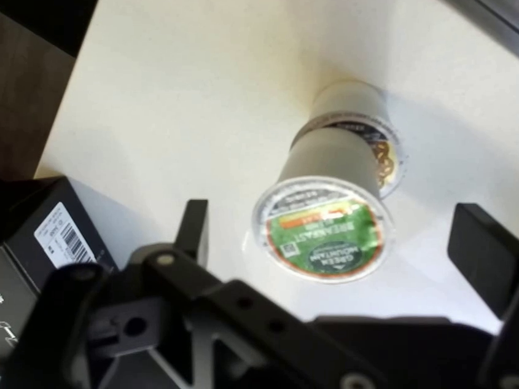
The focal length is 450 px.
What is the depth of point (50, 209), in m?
0.276
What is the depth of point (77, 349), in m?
0.083
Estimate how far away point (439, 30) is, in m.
0.197
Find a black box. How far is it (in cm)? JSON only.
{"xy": [12, 231], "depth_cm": 25.2}
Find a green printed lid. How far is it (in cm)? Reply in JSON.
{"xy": [321, 222], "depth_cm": 15.2}
